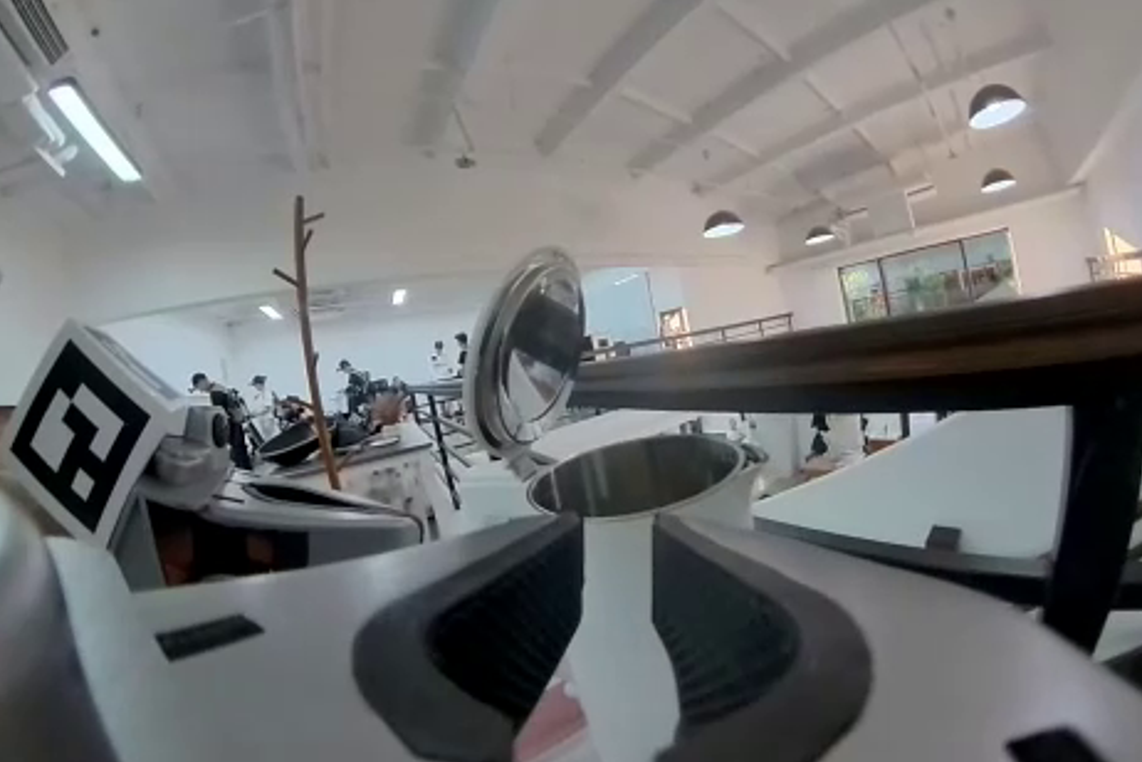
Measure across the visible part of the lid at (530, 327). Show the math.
Real span ~ 12.5 cm
Edges: (499, 454), (550, 248)
Apparent span = sqrt((550 - 499)**2 + (454 - 248)**2) = 212 px
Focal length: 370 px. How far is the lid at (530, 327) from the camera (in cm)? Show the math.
Distance from the camera = focal length * real span / apparent span = 370 * 12.5 / 212 = 21.8 cm
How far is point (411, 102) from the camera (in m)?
2.962
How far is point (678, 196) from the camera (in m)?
5.500
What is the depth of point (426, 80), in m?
2.767
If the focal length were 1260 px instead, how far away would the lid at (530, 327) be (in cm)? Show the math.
Distance from the camera = focal length * real span / apparent span = 1260 * 12.5 / 212 = 74.3 cm
